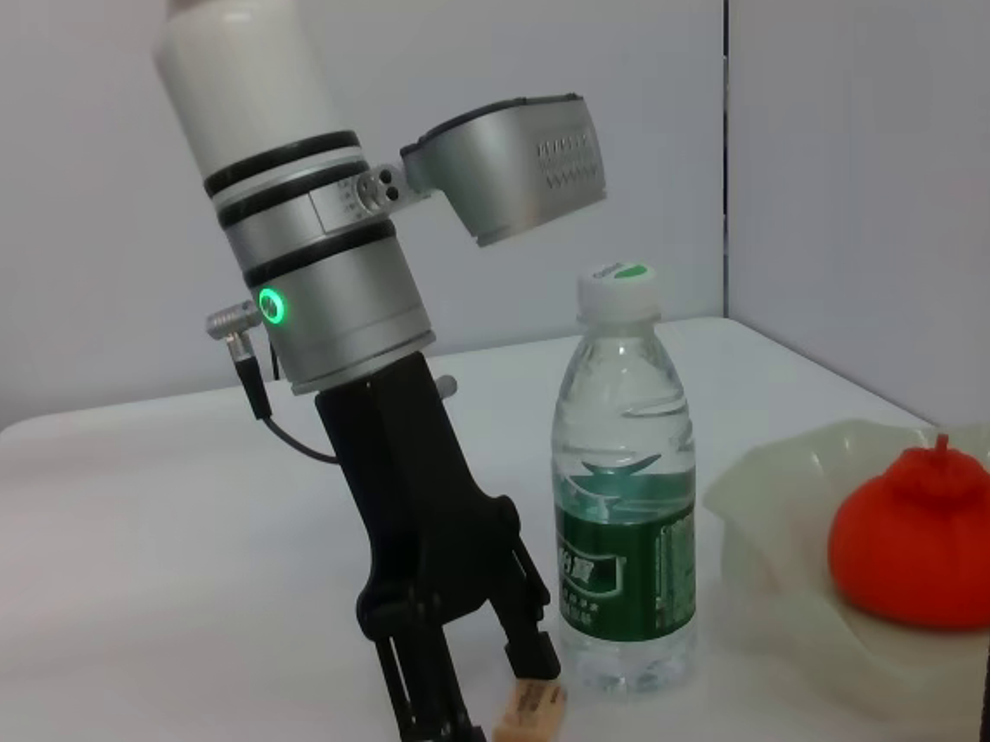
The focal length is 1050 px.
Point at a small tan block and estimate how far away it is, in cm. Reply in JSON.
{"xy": [532, 703], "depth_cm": 42.0}
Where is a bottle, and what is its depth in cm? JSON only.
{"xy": [623, 498], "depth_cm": 41.2}
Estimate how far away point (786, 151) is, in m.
0.83
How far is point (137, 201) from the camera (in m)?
0.79
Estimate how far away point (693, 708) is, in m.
0.43
